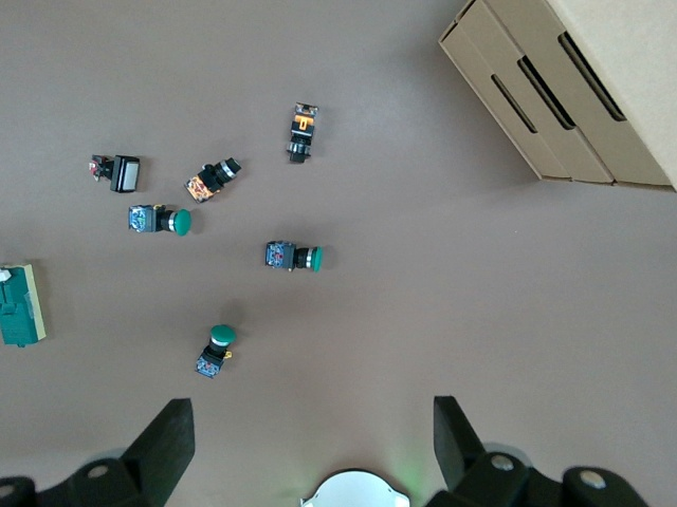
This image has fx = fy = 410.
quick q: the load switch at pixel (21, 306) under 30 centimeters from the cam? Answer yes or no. No
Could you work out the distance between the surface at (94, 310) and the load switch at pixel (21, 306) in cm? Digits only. 9.5
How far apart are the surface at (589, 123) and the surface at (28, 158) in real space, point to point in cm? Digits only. 71.2
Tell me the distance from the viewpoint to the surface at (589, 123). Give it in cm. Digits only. 37.8
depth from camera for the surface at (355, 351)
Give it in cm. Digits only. 64.8
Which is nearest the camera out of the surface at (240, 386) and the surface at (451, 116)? surface at (451, 116)
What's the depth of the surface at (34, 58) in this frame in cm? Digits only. 55.2
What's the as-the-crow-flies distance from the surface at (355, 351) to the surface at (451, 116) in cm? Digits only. 37.7
